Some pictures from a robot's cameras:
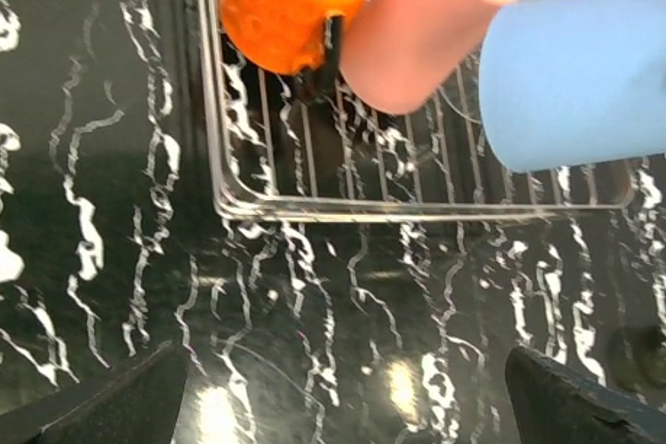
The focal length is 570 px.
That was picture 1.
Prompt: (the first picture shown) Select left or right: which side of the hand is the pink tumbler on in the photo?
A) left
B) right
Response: B

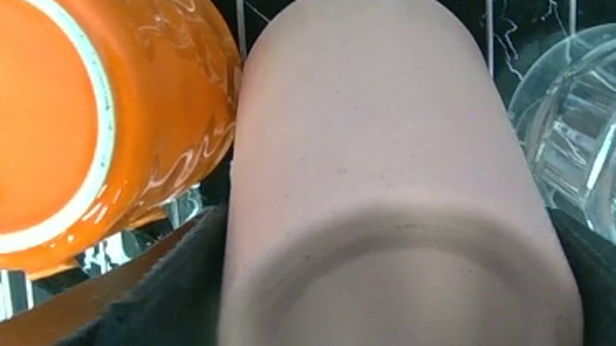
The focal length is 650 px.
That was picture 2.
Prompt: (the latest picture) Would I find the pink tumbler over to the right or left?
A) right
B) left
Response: A

